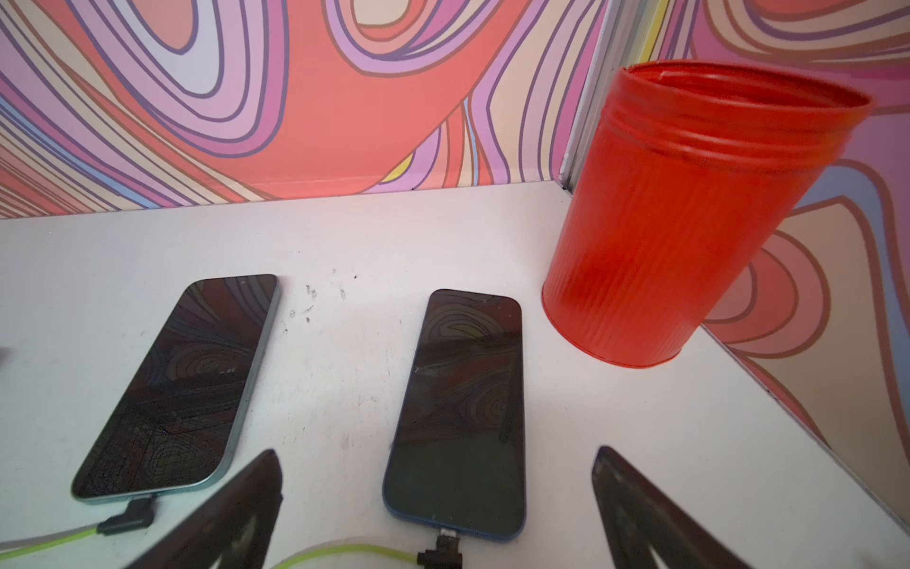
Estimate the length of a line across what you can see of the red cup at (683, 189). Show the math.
Real size ≈ 10.3 cm
Edges: (600, 121), (757, 250)
Size in the image = sqrt((757 - 600)^2 + (250 - 121)^2) = 203 px
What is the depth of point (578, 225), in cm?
20.6
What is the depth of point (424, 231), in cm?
33.4
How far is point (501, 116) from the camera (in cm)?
39.9
